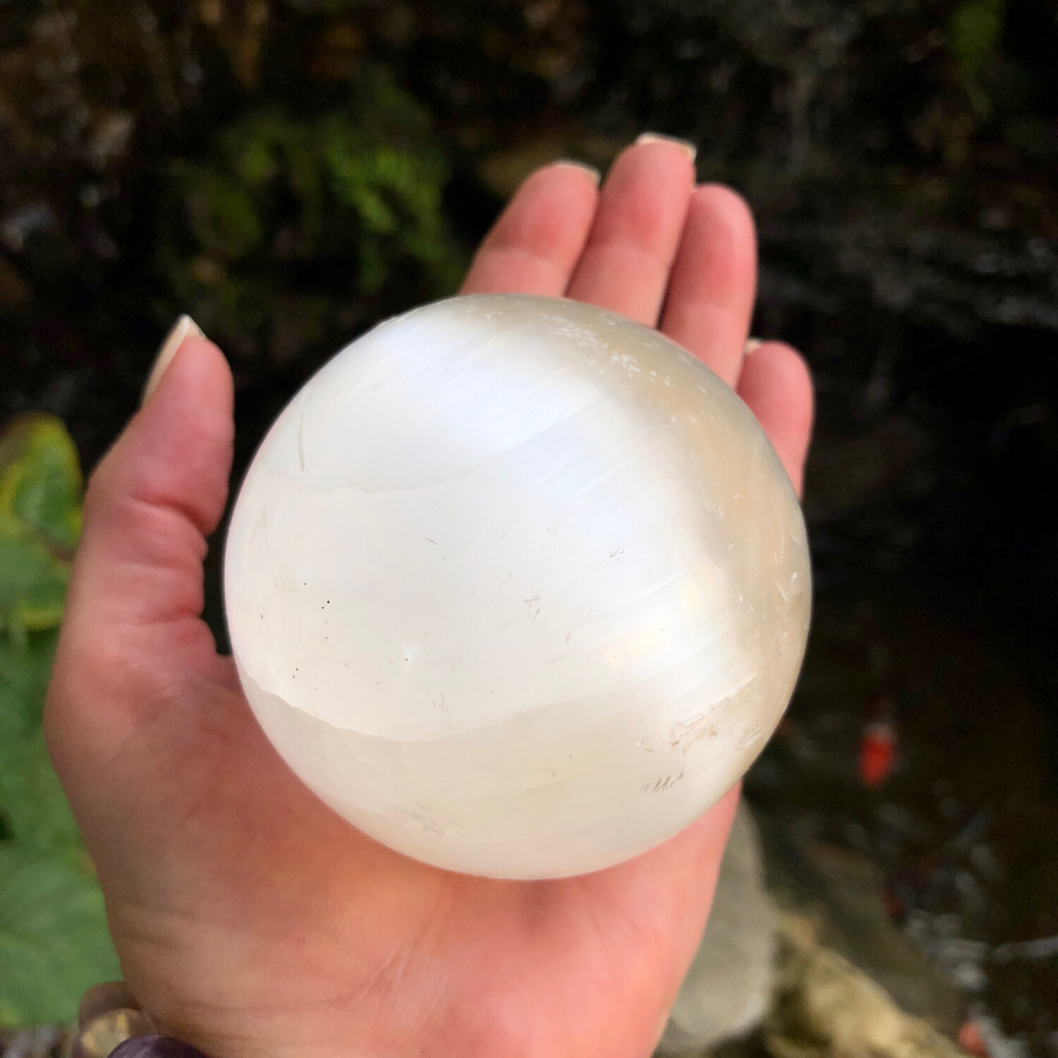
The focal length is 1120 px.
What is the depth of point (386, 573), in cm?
16.7
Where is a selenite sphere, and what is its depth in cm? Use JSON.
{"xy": [516, 587], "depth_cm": 16.5}
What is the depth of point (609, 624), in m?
0.166
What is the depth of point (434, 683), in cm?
16.6
